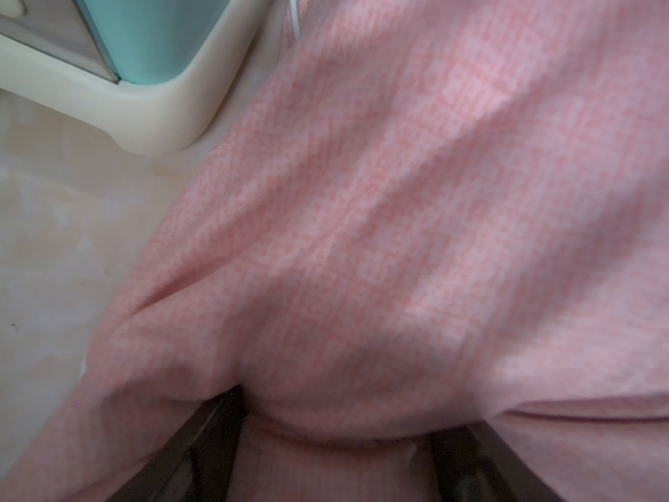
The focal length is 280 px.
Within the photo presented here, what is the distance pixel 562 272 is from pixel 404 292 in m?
0.033

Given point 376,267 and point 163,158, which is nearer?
point 376,267

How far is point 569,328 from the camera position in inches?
2.52

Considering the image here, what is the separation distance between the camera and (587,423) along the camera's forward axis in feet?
0.247

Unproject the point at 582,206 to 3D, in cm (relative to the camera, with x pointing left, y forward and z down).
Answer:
(-5.0, 5.8, -0.9)

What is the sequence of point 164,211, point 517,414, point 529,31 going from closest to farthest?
point 529,31 → point 517,414 → point 164,211

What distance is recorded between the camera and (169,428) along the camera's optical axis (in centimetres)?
8.4

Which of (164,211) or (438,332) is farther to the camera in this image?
(164,211)

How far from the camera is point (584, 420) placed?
0.247 ft

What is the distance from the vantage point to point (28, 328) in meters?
0.104

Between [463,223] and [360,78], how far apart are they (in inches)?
1.50

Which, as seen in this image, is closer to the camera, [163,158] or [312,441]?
[312,441]

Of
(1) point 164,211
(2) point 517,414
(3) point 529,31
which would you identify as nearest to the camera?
(3) point 529,31

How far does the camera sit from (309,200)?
6.8 centimetres

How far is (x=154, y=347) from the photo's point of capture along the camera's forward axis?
3.06 inches

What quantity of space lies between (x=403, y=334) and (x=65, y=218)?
0.139 metres

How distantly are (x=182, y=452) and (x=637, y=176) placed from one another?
4.34 inches

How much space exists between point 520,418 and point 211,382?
8.5 centimetres

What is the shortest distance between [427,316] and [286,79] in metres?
0.065

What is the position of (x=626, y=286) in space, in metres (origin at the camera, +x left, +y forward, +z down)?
(-0.062, 0.061, 0.007)

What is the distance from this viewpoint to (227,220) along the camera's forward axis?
0.073 meters

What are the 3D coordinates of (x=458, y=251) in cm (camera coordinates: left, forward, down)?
(-2.7, 6.2, 0.0)

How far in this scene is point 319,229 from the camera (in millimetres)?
67
